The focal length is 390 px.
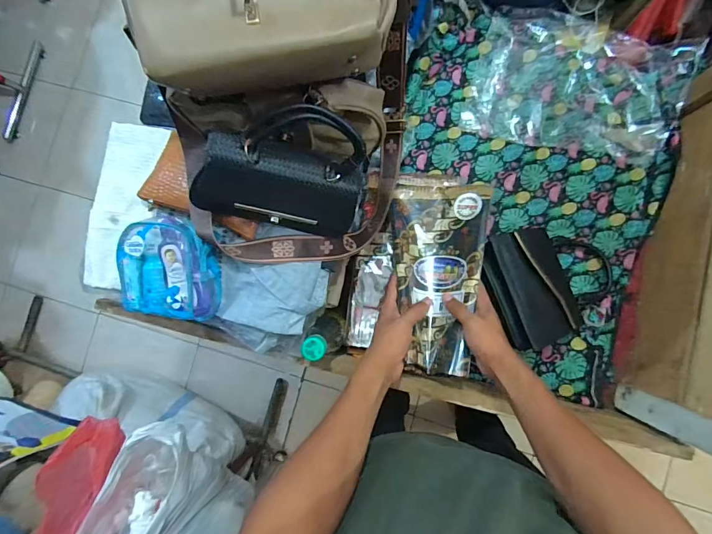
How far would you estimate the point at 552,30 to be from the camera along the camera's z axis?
75.3cm

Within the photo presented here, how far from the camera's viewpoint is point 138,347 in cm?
154.7

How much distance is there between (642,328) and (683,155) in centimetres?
31.0

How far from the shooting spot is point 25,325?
143.1 cm

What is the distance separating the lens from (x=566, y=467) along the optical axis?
0.389m

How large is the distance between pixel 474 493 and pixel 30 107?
7.254 ft

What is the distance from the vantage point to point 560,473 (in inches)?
15.50

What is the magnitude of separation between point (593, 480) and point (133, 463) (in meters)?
0.676

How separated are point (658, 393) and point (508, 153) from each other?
0.475 m

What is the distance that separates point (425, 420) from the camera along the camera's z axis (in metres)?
1.324

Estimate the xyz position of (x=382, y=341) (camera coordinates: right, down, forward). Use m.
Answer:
(0.036, 0.099, 0.525)

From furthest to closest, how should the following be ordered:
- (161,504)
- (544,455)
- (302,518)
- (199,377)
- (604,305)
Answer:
(199,377), (604,305), (161,504), (544,455), (302,518)

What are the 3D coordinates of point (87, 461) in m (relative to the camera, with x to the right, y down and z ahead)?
(-0.439, 0.318, 0.643)

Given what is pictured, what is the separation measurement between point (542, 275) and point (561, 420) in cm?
29.6

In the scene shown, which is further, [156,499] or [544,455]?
[156,499]

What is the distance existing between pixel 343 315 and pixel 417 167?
0.334 metres

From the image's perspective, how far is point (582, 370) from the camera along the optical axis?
70.6 centimetres

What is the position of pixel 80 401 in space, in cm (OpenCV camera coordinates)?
(-72.4, 35.3, 103.3)

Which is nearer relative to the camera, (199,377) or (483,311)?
(483,311)

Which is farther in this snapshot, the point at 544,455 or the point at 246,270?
the point at 246,270

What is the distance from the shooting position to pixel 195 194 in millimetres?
450

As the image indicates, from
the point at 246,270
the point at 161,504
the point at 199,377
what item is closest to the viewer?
the point at 246,270

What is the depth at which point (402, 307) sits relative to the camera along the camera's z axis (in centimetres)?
57.9
